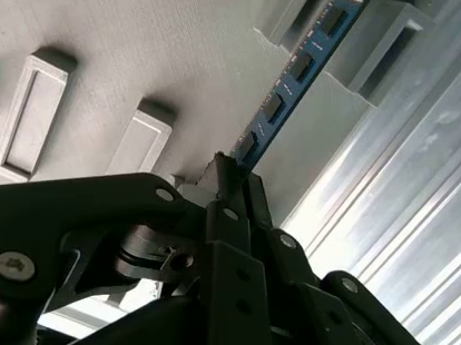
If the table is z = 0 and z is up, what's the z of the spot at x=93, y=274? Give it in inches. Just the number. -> 4
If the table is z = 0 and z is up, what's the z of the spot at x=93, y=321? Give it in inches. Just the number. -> 0
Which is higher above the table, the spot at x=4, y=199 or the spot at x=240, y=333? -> spot at x=240, y=333
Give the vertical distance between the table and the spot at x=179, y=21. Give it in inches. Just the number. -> 0
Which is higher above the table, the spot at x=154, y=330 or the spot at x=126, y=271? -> spot at x=154, y=330
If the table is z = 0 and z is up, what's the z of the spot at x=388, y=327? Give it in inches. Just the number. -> 4
